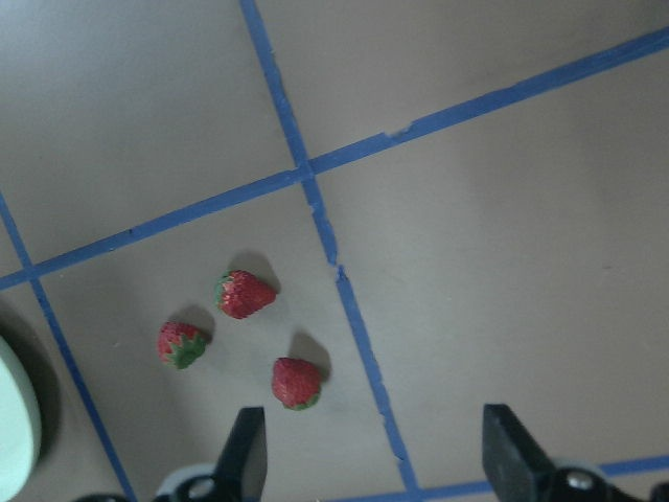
Is the spot at (186, 211) nearer to the camera than the spot at (503, 80), or the other way round?
Answer: the spot at (503, 80)
Find the distance between the spot at (515, 359) and the camera. In mm, please. A rough figure will do.
Answer: 300 millimetres
Work out how far the spot at (540, 117) is from the camera's viewpoint. In mm, please. A rough figure will do.
Answer: 262 millimetres
Please report the distance between the lens and the spot at (144, 234). In mm, please. A rough figure will do.
Answer: 339 millimetres
